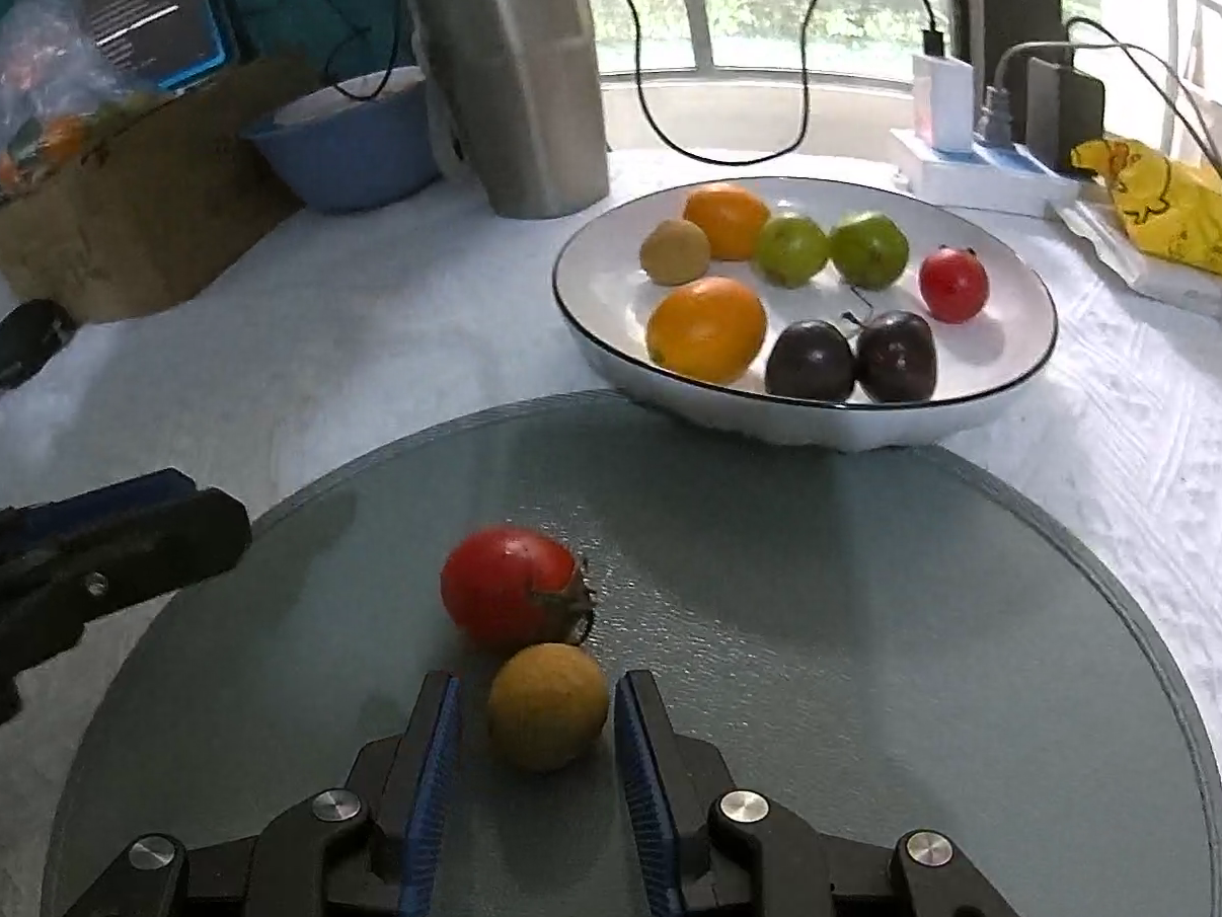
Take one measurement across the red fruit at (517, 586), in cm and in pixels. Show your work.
Actual size ≈ 3.1 cm
Opposite edges: (442, 594), (583, 580)
Apparent size = √((583 - 442)² + (594 - 580)²) = 142 px
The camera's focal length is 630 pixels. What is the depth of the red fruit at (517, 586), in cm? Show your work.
Depth = focal length · actual size / apparent size = 630 · 3.1 / 142 = 13.8 cm
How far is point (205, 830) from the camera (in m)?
0.13
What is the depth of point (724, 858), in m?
0.07
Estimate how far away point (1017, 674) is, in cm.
10.7
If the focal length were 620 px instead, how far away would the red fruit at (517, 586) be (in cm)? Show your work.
Depth = focal length · actual size / apparent size = 620 · 3.1 / 142 = 13.5 cm
